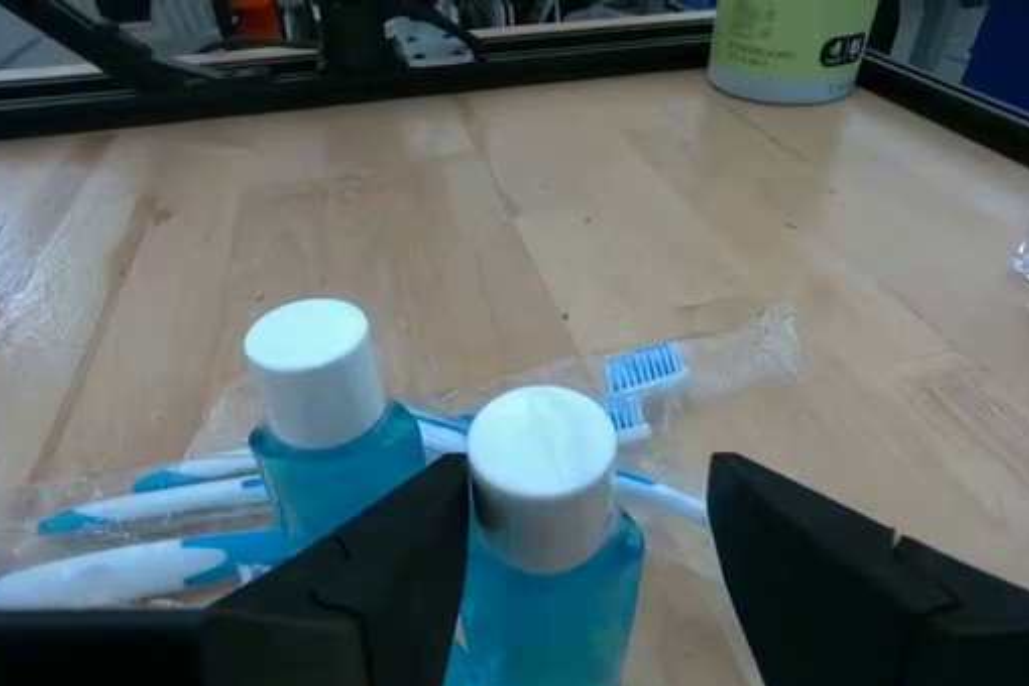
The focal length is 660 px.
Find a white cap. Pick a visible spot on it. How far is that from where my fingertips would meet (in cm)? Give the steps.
Where the fingertips would meet: pixel (588, 477), depth ≈ 10.9 cm
White cap: pixel (543, 436), depth ≈ 9.8 cm
Ahead = object depth - fingertip depth = 9.8 - 10.9 = -1.1 cm
Right of the fingertips ≈ -0.8 cm
Down from the fingertips ≈ -0.8 cm
Total distance = sqrt(ahead^2 + right^2 + down^2) = sqrt((-1.1)^2 + (-0.8)^2 + (-0.8)^2) = 1.6 cm
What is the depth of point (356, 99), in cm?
48.1
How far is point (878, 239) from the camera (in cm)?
31.7
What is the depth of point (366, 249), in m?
0.320
